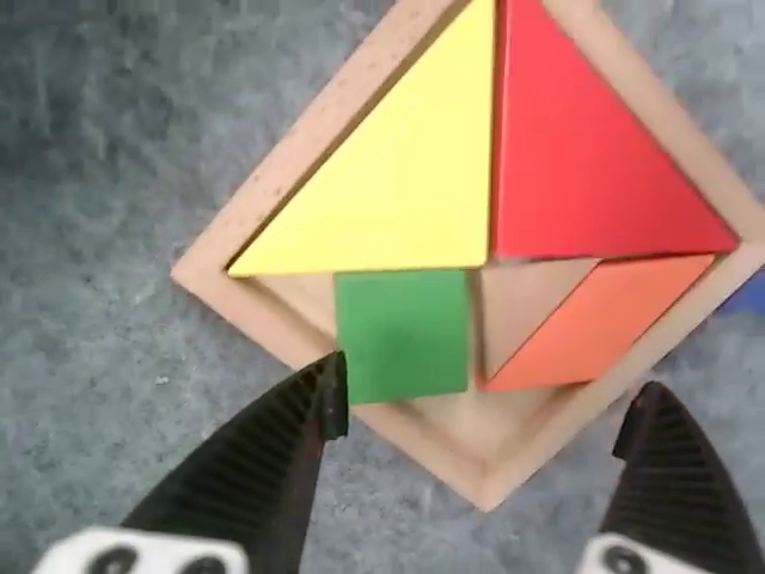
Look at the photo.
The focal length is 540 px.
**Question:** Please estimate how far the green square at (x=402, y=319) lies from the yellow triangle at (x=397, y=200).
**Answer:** Straight line: 3.2 cm.

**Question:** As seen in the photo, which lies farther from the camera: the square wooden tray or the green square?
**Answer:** the square wooden tray

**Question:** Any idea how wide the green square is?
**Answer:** Best guess: 3.5 cm.

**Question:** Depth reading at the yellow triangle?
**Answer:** 13.9 cm.

